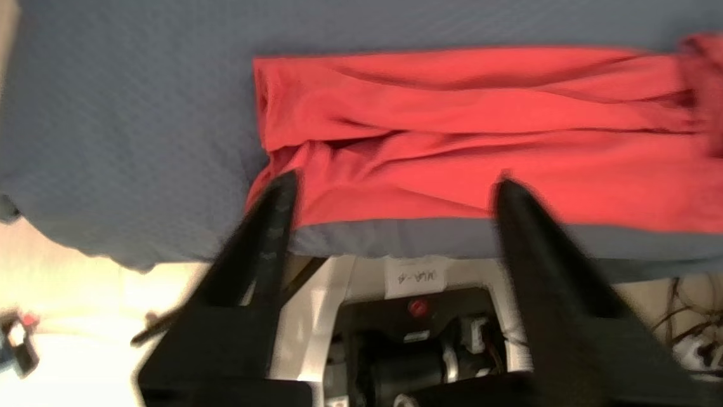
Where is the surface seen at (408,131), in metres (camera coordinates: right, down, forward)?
(0.030, -0.046, 0.261)

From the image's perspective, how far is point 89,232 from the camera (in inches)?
10.82

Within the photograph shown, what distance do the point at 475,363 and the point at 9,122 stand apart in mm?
711

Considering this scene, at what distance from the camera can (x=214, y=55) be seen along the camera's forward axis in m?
0.25

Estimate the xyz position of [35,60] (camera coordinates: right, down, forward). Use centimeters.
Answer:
(-18.5, -8.1, 23.2)

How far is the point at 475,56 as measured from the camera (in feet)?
0.92

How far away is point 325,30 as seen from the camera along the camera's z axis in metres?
0.27

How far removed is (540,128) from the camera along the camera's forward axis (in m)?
0.29

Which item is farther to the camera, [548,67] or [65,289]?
[65,289]

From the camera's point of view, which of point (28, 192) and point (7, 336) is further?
point (7, 336)

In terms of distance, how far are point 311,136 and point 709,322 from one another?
134.3 centimetres

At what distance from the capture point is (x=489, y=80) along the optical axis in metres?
0.29

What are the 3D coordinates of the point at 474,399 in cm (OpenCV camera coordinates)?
(12.6, 22.0, 46.3)

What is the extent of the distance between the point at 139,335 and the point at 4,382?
21.3 centimetres

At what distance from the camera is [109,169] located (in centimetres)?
25.3

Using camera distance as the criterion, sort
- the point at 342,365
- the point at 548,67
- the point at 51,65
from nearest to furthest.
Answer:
the point at 51,65 → the point at 548,67 → the point at 342,365

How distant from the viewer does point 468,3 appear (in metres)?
0.30

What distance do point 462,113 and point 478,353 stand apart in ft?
1.89

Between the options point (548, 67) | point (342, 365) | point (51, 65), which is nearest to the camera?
point (51, 65)

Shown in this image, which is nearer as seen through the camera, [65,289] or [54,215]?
[54,215]

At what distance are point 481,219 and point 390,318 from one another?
38.0 centimetres

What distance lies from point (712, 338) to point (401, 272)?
1.02 m

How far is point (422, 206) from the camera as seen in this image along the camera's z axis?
294 millimetres
